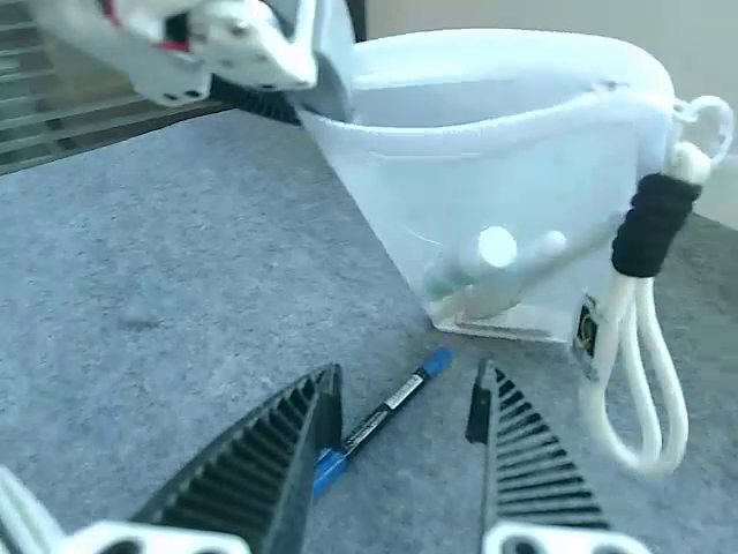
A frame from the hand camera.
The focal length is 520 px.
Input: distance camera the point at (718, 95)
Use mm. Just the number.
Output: 409
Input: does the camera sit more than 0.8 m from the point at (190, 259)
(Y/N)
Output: N
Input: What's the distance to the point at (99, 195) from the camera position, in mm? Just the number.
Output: 513
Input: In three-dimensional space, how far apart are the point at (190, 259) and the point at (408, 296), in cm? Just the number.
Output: 18.8
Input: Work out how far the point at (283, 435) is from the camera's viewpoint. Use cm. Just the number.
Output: 10.1
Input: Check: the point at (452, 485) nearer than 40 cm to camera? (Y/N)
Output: Y
